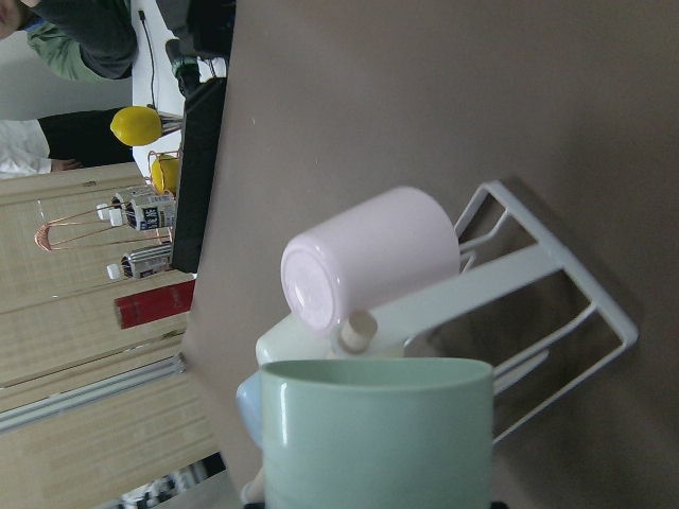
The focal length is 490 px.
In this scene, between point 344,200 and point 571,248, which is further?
point 344,200

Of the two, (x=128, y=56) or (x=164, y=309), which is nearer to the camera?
(x=164, y=309)

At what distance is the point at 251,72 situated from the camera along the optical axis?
22.69 inches

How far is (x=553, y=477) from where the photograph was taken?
36.0 cm

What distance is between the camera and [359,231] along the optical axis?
25.7 centimetres

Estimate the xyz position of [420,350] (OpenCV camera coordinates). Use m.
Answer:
(0.073, 0.085, 0.449)

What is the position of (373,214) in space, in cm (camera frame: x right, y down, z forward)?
(1.8, -2.3, 26.8)

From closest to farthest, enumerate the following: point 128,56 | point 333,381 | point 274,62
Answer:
point 333,381 < point 274,62 < point 128,56

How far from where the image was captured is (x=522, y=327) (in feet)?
1.158

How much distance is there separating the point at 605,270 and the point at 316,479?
24.4 centimetres

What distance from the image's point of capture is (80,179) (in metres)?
1.970

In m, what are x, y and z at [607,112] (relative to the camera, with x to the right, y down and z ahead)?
(0.148, -0.080, 0.273)

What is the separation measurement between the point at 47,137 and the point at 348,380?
2.523 metres

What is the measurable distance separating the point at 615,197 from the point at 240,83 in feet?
1.518

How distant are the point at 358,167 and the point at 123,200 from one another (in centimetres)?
62.9

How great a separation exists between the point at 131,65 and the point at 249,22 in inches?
33.99

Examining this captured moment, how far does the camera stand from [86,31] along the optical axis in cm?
110.1

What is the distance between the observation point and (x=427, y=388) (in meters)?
0.116

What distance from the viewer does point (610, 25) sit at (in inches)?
10.29

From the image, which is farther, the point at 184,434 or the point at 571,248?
the point at 184,434

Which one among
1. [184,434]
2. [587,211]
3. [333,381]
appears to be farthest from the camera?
[184,434]

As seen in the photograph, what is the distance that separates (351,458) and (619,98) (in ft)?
0.822

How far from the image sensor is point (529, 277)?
0.283 meters
